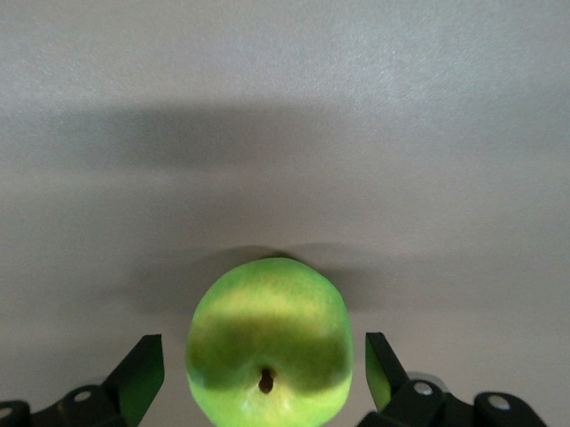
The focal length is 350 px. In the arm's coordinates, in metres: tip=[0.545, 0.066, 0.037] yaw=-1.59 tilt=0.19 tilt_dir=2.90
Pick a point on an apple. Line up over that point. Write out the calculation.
Apple: pixel (268, 351)
Going straight down, the gripper lands at: (264, 340)
Error right in the image ≈ 0.005 m
Error up in the image ≈ 0.014 m, ignoring height (the point only appears below the landing spot because of the viewpoint)
Image right, in the arm's axes = (cos(yaw), sin(yaw)) = (cos(-1.59), sin(-1.59)) = (-0.019, -1.000)
Image up, in the arm's axes = (-sin(yaw), cos(yaw)) = (1.000, -0.019)
Move = error right × image right + error up × image up = 0.005 × (-0.019, -1.000) + 0.014 × (1.000, -0.019) = (0.014, -0.005) m
Target = tip + move = (0.545, 0.066) + (0.014, -0.005) = (0.559, 0.061) m
Length of the move = √(0.014² + (-0.005)²) = 0.015 m
Lined up before the move (within 0.02 m)? 0.015 < 0.02, so yes
